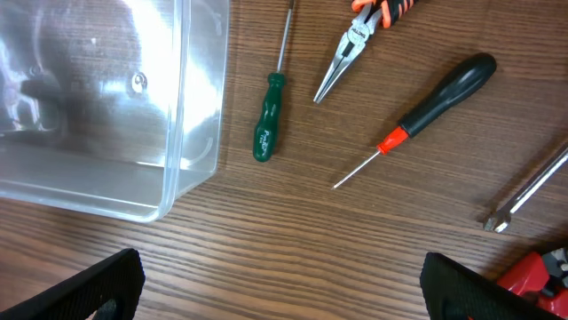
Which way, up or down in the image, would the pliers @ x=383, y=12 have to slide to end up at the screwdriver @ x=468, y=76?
down
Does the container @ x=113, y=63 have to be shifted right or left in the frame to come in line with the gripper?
right
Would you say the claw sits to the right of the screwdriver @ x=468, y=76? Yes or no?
no
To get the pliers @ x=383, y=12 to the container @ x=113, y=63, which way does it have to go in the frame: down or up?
down
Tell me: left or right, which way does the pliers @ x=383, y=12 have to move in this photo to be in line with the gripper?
left
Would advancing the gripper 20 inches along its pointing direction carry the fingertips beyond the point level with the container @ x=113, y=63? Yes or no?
yes
